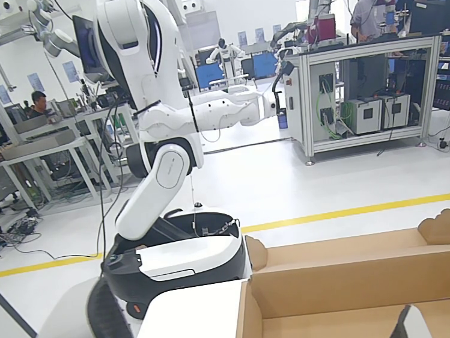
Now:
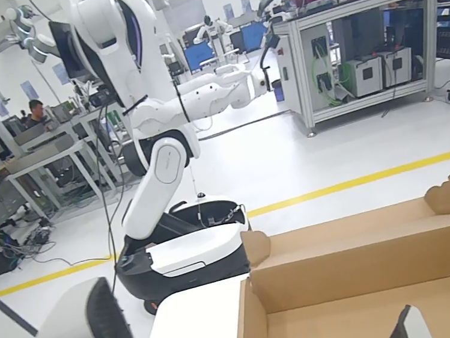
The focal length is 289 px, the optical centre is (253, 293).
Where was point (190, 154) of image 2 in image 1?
[194, 163]
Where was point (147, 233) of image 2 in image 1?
[140, 234]
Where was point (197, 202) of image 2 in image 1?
[193, 211]
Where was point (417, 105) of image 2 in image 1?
[410, 149]
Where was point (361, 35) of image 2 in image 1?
[366, 77]
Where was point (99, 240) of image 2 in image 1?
[87, 237]
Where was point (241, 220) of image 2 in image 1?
[234, 234]
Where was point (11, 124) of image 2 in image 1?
[13, 111]
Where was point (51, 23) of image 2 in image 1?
[75, 17]
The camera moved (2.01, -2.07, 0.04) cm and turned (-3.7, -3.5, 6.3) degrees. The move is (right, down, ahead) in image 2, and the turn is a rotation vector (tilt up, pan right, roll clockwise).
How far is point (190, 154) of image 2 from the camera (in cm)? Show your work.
Match in image 1: (194, 163)
Lens distortion: small
Corrected for the turn = (194, 163) rotated by (3.7, 3.5, -6.3) degrees = (195, 148)
Shift in y = 148 - 154 = -6 px, too small to triangulate
Depth by eye ≈ 120.1 cm
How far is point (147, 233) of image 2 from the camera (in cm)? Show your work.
Match in image 1: (140, 234)
Lens distortion: small
Corrected for the turn = (140, 234) rotated by (3.7, 3.5, -6.3) degrees = (152, 228)
Shift in x = 152 - 147 = 5 px, too small to triangulate
Depth by eye ≈ 138.7 cm
